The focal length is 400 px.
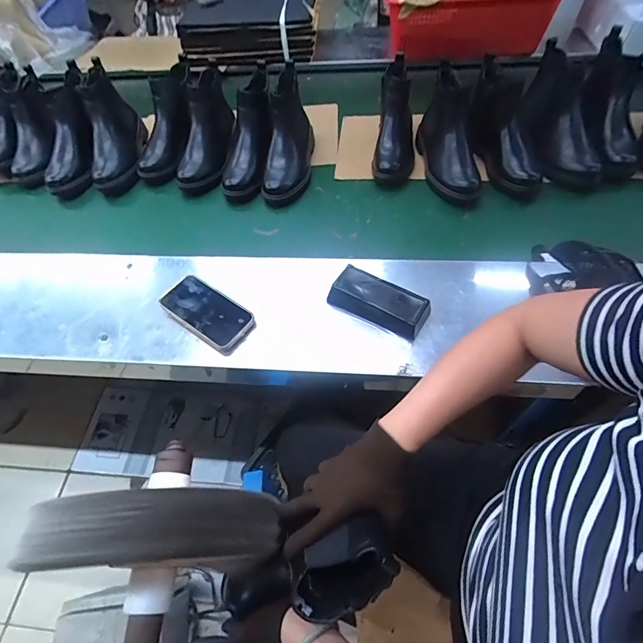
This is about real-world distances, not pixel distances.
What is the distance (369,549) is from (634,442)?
241 mm

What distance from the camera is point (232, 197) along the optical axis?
2.780ft

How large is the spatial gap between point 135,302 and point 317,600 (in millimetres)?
550

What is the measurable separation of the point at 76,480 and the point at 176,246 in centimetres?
91.7

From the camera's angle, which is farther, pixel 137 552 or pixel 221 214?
pixel 221 214

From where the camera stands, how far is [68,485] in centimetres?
127.2

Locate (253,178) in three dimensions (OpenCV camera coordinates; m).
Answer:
(-0.144, -0.302, 0.838)

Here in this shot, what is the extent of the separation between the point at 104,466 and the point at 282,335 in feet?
3.170

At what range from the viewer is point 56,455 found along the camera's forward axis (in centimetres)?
133.3

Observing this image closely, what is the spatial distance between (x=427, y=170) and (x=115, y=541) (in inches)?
31.93

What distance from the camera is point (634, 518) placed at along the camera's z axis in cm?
22.4

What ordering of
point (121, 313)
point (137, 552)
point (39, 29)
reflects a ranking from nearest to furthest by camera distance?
point (137, 552)
point (121, 313)
point (39, 29)

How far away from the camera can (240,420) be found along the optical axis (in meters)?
1.344

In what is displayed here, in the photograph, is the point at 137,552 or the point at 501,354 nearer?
the point at 137,552

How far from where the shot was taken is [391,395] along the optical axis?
668 mm

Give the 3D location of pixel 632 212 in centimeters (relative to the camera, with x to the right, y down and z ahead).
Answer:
(63.9, -22.5, 81.8)

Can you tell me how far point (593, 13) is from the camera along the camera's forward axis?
1134 mm

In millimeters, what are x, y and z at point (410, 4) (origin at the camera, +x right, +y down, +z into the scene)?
(212, -756, 948)

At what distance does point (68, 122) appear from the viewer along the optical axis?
905 mm

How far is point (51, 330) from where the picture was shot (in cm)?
68.9

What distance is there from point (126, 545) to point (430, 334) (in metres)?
0.485

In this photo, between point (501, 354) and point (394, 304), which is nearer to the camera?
point (501, 354)

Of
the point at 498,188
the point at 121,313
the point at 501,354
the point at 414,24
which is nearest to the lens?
the point at 501,354
